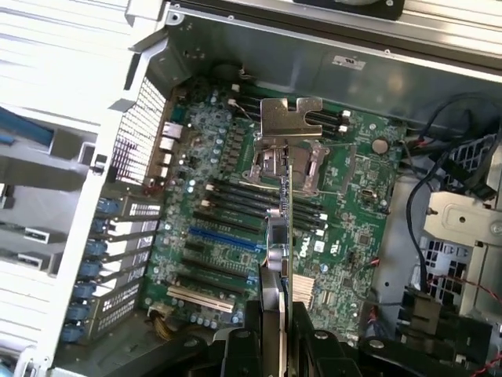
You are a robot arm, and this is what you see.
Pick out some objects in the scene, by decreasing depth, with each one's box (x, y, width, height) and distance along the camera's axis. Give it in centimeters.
1. green computer motherboard: [141, 79, 265, 263]; 40.2 cm
2. black cable: [408, 137, 69, 20]; 39.4 cm
3. black cable: [406, 147, 47, 146]; 34.6 cm
4. black cable: [418, 109, 59, 40]; 34.2 cm
5. black cable: [466, 116, 36, 74]; 30.7 cm
6. black cable: [418, 93, 82, 48]; 30.6 cm
7. metal computer case: [23, 3, 479, 372]; 29.8 cm

